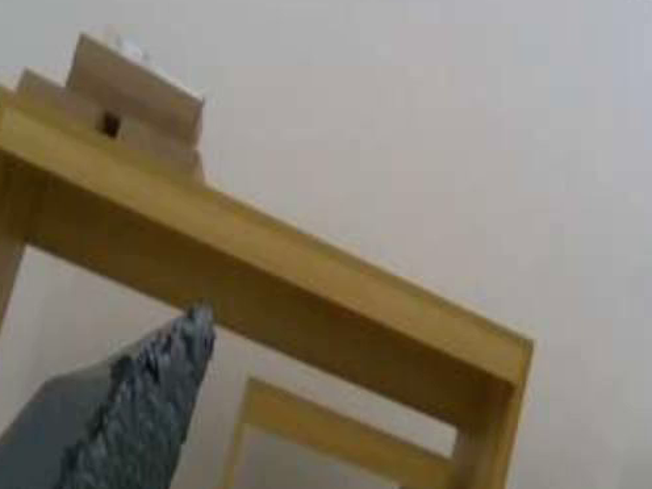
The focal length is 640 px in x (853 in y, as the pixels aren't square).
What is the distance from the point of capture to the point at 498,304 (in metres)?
2.314

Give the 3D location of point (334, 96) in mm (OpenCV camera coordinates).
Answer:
(39, -385, 2303)

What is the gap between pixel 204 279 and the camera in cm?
184.8

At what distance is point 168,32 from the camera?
2.243 metres

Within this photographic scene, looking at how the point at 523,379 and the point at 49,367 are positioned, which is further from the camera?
the point at 49,367

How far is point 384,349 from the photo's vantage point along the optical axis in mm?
1876

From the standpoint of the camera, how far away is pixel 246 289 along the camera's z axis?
72.49 inches

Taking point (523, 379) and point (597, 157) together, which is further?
point (597, 157)

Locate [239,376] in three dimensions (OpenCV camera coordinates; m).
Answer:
(-0.276, 0.329, 2.142)

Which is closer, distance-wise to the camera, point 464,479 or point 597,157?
point 464,479

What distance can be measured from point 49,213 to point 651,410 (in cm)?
216.8

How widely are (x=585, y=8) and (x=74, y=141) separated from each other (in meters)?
1.918

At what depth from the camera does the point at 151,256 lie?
1.839 m

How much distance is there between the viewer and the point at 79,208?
1.810 metres

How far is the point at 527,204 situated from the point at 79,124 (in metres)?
1.544

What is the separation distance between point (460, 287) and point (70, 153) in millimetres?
1318

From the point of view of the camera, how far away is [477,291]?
231.1cm

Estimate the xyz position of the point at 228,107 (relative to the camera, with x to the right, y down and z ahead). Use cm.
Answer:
(-31.5, -33.9, 224.8)

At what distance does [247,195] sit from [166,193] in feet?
2.142

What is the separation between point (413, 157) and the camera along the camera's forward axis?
2.323 m

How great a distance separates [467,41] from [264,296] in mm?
1122
